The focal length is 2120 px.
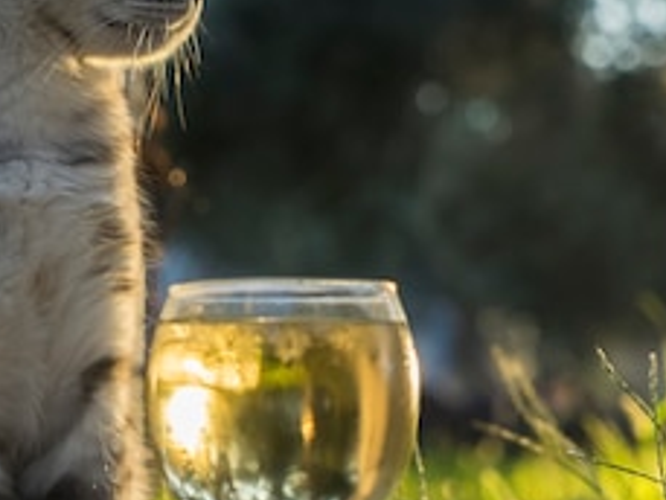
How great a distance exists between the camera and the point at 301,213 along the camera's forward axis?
1743 cm

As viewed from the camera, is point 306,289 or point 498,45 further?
point 498,45

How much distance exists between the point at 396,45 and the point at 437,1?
475 mm

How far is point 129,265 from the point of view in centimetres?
257

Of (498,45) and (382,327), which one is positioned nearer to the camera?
(382,327)

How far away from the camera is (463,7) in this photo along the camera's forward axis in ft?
52.7

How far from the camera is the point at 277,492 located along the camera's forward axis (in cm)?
170

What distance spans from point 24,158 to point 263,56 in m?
13.3

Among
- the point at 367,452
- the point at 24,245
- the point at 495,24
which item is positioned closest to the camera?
the point at 367,452

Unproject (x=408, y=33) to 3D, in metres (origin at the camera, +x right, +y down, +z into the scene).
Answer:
(0.57, -1.65, 16.08)

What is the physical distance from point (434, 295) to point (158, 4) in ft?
55.9

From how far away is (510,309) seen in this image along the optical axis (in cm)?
1844

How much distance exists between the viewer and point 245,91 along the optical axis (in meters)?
15.9

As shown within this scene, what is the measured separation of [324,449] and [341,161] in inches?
590

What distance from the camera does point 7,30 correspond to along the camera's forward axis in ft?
8.75

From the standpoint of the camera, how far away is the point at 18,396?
8.36 ft

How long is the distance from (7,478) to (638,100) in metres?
15.0

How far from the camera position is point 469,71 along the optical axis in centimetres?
1681

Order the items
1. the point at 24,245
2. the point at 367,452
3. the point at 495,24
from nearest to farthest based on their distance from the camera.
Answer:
the point at 367,452 → the point at 24,245 → the point at 495,24

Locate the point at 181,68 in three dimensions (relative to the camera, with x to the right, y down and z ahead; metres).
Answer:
(-0.21, -0.25, 2.94)

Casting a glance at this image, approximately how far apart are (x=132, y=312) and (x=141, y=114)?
97 centimetres

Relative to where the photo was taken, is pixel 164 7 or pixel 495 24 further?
pixel 495 24

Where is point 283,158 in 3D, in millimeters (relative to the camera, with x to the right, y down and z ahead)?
(-383, -710, 16377)
